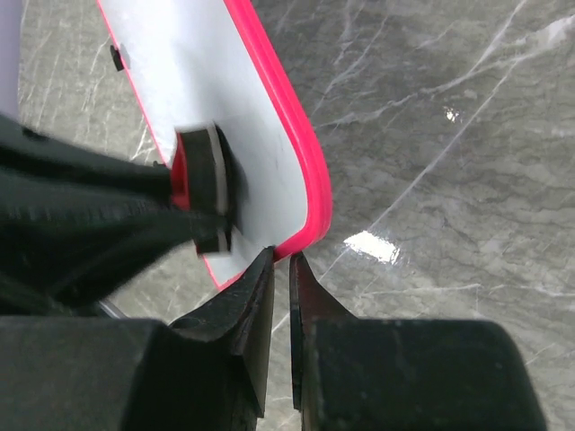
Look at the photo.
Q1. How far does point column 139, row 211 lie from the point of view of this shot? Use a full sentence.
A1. The distance from the camera to point column 139, row 211 comes out to 14.1 centimeters.

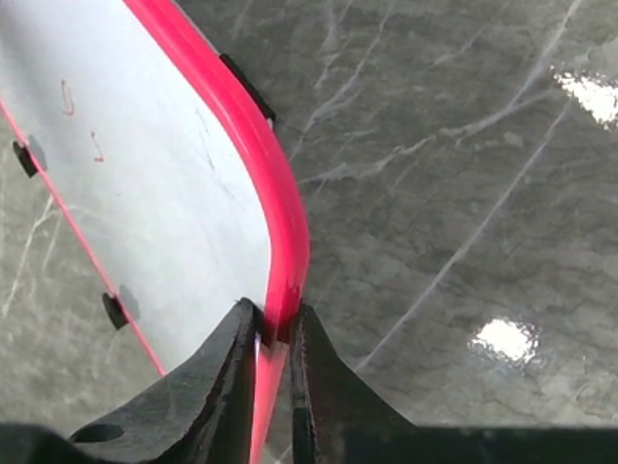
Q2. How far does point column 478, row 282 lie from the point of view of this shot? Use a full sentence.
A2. The distance from the camera to point column 478, row 282 comes out to 28.1 centimeters.

